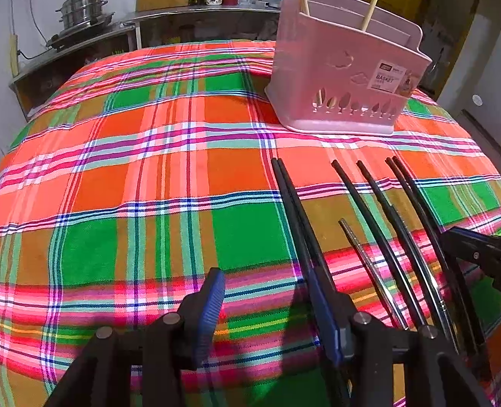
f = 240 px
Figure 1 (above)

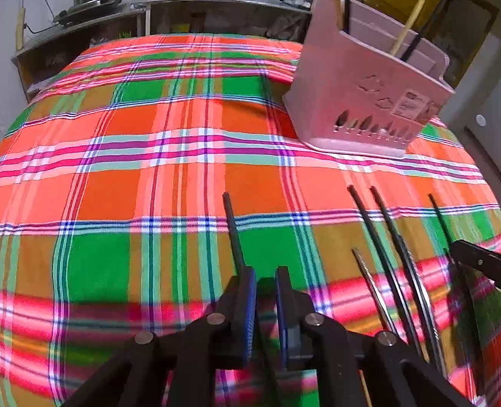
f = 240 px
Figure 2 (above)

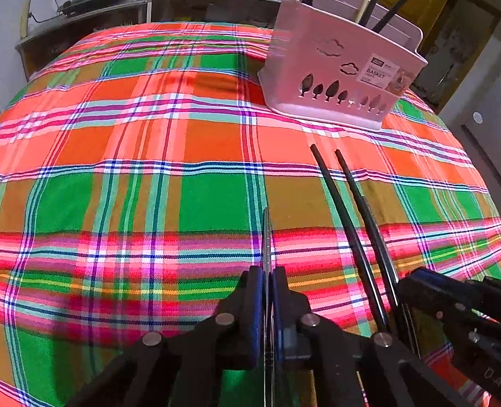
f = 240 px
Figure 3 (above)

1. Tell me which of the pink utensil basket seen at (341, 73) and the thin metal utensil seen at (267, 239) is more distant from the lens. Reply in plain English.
As for the pink utensil basket seen at (341, 73) and the thin metal utensil seen at (267, 239), the farther away is the pink utensil basket.
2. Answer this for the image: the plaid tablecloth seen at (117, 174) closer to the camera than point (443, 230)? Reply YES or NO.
YES.
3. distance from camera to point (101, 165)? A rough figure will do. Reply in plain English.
The distance between the lens and point (101, 165) is 6 in.
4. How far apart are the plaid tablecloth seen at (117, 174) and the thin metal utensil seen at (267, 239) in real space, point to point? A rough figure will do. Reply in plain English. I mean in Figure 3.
In the real scene, the plaid tablecloth seen at (117, 174) and the thin metal utensil seen at (267, 239) are separated by 4 in, point to point.
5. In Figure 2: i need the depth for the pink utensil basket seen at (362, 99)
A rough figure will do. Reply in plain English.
The pink utensil basket seen at (362, 99) appears at a camera distance of 7 in.
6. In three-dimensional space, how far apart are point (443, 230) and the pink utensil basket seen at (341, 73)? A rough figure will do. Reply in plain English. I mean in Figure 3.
Between point (443, 230) and the pink utensil basket seen at (341, 73), the distance is 7 in.
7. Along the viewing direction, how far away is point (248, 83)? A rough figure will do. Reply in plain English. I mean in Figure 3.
The depth of point (248, 83) is 9 in.
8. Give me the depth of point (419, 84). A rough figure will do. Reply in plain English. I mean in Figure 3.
Point (419, 84) lies at roughly 99 in from the camera.
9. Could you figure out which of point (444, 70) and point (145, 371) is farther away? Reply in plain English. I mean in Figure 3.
Between point (145, 371) and point (444, 70), the one that lies farther from the camera is point (444, 70).
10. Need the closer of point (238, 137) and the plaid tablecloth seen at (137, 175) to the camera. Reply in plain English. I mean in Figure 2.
Looking at point (238, 137) and the plaid tablecloth seen at (137, 175), the camera sits closer to the plaid tablecloth seen at (137, 175).
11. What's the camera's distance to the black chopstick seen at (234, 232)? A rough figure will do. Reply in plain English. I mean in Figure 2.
Seen from the camera, the black chopstick seen at (234, 232) lies at a depth of 6 in.
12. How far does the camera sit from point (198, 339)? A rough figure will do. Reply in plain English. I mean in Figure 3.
In camera coordinates, point (198, 339) has a depth of 3 in.
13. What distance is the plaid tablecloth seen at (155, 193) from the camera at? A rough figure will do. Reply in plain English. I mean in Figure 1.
The camera is separated from the plaid tablecloth seen at (155, 193) by 6 in.
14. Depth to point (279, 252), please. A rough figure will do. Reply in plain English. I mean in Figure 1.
From the lens, point (279, 252) is about 5 in away.
